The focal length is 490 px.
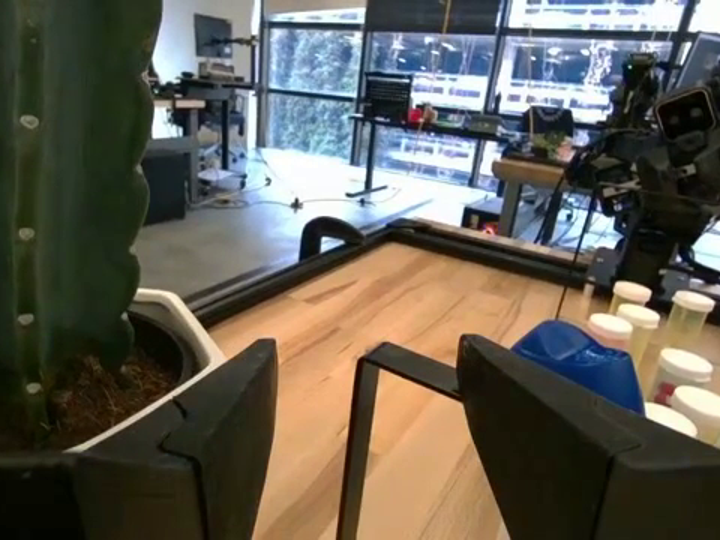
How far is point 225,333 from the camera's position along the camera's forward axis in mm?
471

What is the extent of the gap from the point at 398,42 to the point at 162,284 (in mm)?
3042

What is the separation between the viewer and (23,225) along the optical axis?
13.5cm

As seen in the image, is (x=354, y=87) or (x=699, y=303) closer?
(x=699, y=303)

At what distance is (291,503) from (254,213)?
12.331 ft

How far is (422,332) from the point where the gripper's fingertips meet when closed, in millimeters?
413

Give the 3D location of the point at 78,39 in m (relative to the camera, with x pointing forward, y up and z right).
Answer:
(0.130, 0.065, -0.079)

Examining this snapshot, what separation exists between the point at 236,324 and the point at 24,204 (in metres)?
0.366

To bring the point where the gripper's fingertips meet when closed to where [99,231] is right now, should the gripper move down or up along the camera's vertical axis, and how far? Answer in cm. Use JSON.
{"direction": "up", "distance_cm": 3.3}

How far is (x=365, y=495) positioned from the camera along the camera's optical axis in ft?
0.993

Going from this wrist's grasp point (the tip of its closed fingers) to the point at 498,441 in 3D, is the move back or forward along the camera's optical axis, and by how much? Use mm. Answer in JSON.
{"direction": "back", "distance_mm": 22}

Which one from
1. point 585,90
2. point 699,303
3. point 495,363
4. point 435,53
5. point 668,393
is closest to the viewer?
point 495,363

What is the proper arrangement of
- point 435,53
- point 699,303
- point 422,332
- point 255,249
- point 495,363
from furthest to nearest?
1. point 435,53
2. point 255,249
3. point 422,332
4. point 699,303
5. point 495,363

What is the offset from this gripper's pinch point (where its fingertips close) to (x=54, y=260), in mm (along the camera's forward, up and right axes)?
(41, 23, -102)

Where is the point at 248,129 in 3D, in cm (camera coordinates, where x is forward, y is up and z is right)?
(509.6, 149.0, -119.5)

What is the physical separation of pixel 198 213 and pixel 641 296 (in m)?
3.745

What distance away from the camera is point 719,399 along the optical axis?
26.3 cm

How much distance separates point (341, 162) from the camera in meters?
4.825

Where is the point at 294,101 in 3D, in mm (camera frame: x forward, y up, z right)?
(4856, 1695, -664)

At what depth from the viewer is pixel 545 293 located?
0.663 metres

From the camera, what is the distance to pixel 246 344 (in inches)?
17.93

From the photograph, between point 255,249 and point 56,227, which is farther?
point 255,249

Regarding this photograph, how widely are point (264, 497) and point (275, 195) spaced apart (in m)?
4.168

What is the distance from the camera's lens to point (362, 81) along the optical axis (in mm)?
4441

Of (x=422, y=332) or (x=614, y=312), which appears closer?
(x=614, y=312)

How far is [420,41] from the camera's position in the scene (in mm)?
4198

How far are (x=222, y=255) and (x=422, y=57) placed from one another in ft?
8.345
